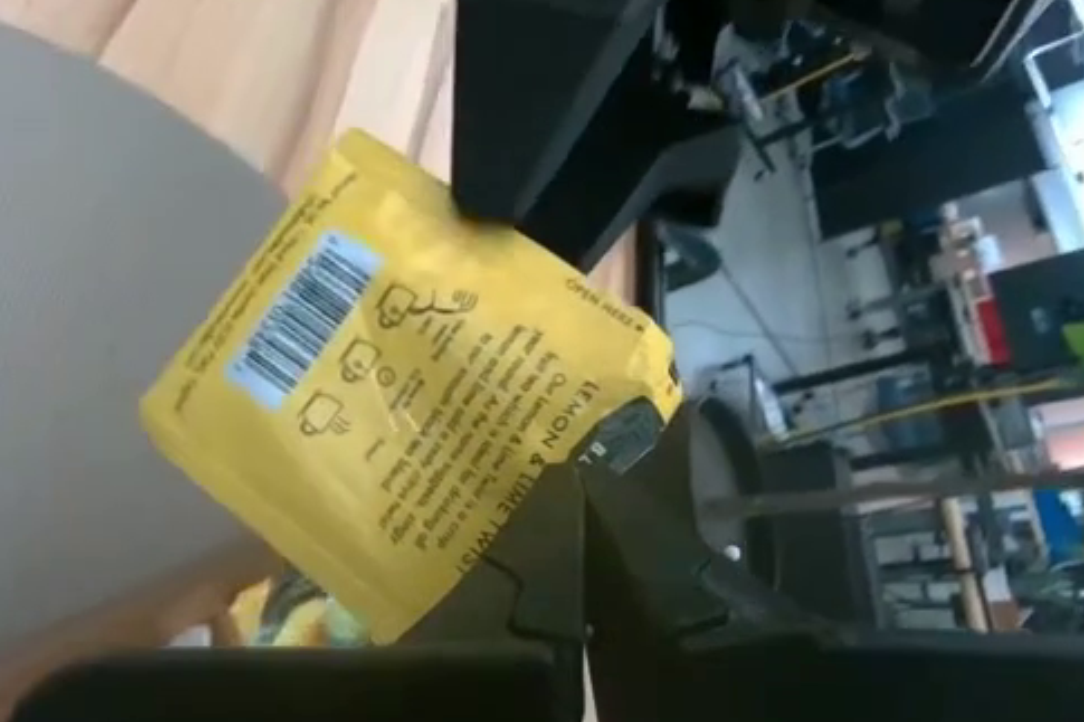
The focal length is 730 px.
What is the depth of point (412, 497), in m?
0.113
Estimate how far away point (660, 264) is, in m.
0.602
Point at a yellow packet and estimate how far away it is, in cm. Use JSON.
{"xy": [403, 367], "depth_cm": 11.6}
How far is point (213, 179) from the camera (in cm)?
27.8
